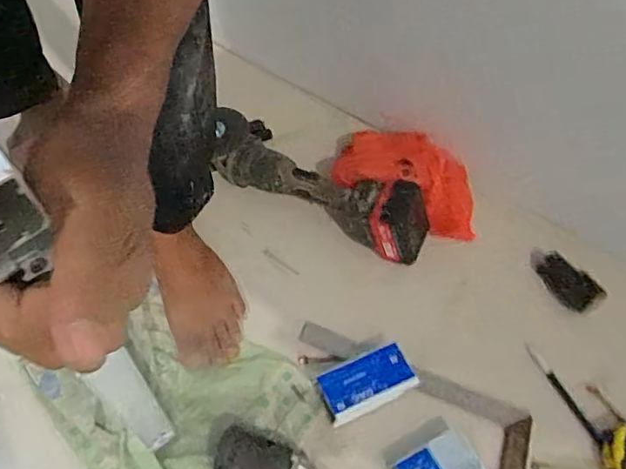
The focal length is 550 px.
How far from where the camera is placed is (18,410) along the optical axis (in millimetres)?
703

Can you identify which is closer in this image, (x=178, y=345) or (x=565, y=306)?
(x=178, y=345)

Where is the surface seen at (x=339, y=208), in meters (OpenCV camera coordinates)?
(0.035, -0.040, 0.812)

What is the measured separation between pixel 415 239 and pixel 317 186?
0.520 ft

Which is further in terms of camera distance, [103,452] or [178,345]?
[178,345]

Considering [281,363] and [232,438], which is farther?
[281,363]

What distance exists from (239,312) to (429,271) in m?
0.291

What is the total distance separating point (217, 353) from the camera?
74.1 centimetres

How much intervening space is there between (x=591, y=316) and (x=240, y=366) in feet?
1.580

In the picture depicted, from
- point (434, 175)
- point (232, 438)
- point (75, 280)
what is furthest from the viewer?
point (434, 175)

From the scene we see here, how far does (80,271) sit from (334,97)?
824mm

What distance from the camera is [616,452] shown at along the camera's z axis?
72.2 centimetres

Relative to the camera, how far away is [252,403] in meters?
0.719

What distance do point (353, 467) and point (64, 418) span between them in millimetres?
362

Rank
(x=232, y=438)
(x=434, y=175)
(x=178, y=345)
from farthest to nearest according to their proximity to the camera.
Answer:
(x=434, y=175), (x=178, y=345), (x=232, y=438)

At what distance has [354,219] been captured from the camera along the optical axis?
2.672 feet

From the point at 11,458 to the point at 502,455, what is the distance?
1.992 feet

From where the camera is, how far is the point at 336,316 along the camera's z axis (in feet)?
2.617

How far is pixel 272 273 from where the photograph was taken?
0.823 meters

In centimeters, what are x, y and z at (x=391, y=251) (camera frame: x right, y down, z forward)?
(10.6, 2.1, 80.0)

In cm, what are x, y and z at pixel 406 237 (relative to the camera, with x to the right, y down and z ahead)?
(12.3, 0.2, 77.7)

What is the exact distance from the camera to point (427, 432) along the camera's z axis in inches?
28.70

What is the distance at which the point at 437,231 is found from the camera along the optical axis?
834 millimetres
